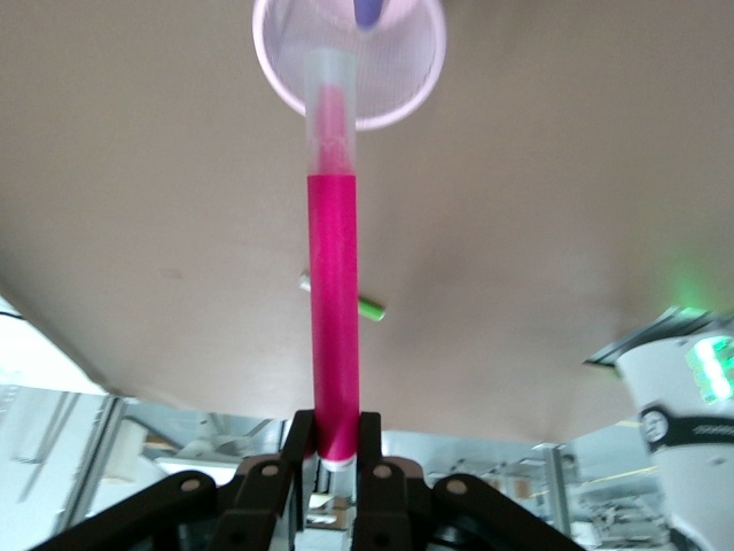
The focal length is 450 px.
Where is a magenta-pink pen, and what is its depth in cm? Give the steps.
Pixel: (329, 68)
Edge pixels: (329, 49), (334, 469)
Size in the image = √((334 - 329)² + (469 - 49)²) = 420 px
Physical size ≈ 13.1 cm
Depth = focal length · physical size / size in the image = 450 · 13.1 / 420 = 14.0 cm
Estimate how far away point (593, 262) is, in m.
0.48
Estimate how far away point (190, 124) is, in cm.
36.6
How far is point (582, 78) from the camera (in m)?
0.31
